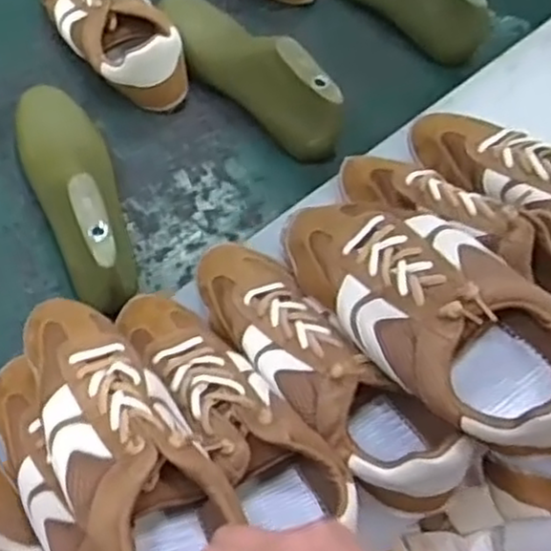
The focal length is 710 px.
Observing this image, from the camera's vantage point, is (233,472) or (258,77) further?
(258,77)

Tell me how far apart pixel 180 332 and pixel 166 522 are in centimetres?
14.4

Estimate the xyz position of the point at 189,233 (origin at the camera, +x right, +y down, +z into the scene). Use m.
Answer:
(-0.083, -0.040, 0.670)

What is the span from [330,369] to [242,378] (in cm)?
6.0

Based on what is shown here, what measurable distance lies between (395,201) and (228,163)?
7.21 inches

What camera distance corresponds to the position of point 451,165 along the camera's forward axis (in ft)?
2.146

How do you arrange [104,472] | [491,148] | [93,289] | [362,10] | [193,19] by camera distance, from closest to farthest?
[104,472], [93,289], [491,148], [193,19], [362,10]

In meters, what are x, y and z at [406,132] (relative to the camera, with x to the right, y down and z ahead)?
(0.115, -0.134, 0.701)

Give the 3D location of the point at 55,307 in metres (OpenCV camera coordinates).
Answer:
(-0.149, 0.022, 0.465)

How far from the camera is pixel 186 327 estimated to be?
0.527 meters

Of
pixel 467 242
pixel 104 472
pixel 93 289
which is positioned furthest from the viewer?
pixel 93 289

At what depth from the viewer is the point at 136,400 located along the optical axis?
416 millimetres

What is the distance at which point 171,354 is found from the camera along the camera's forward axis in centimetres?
50.7

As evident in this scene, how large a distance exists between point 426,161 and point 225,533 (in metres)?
0.405

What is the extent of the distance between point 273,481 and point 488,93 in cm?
44.2

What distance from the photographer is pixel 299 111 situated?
27.18 inches

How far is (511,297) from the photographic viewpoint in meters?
0.494

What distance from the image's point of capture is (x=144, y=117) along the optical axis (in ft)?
2.372

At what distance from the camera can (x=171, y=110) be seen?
71.3 cm

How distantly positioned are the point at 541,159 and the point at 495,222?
0.096 metres

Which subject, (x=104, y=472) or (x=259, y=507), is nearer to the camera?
(x=104, y=472)

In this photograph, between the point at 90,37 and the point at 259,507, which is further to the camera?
the point at 90,37

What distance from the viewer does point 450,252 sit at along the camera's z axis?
508mm
